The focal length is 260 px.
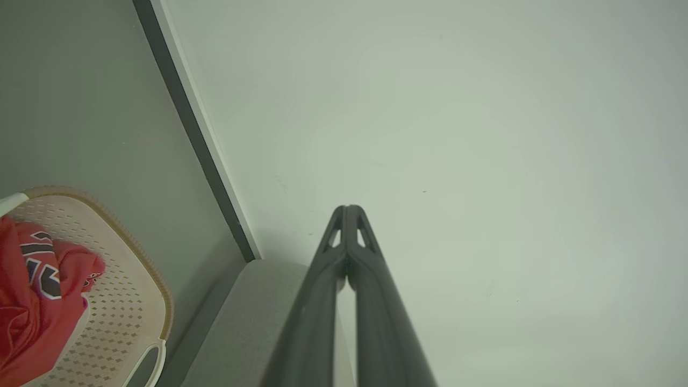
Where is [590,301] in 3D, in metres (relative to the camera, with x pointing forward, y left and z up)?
(0.840, -0.837, -0.327)

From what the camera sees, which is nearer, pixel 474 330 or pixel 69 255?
pixel 69 255

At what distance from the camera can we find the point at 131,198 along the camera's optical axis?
497mm

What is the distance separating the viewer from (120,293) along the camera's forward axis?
39.8 cm

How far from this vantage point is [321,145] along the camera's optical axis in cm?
63.5

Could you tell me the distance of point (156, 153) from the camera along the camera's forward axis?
558 millimetres

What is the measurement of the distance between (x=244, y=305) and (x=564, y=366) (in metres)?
1.181

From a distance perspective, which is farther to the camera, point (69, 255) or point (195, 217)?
point (195, 217)

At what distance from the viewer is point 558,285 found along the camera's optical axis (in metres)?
0.820

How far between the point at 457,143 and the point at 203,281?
2.454 ft

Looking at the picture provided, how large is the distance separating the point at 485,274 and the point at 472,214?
0.249m

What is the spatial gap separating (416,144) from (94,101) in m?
0.645

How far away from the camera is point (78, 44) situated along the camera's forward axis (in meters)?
0.396

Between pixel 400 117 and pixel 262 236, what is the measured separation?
1.754ft

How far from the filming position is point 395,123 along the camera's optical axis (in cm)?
59.6

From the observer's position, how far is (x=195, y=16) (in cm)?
50.3

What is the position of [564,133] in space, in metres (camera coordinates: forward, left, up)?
(0.574, -0.503, 0.168)

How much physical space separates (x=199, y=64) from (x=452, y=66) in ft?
1.793

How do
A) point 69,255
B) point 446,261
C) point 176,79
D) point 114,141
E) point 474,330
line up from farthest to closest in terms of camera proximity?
point 474,330 > point 446,261 > point 176,79 > point 114,141 > point 69,255

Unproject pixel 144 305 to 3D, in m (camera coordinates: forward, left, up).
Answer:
(0.411, 0.333, -0.164)

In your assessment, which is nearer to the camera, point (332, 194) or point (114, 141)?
point (114, 141)

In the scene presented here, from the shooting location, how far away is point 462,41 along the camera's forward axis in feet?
1.641

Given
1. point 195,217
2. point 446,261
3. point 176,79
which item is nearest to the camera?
point 176,79
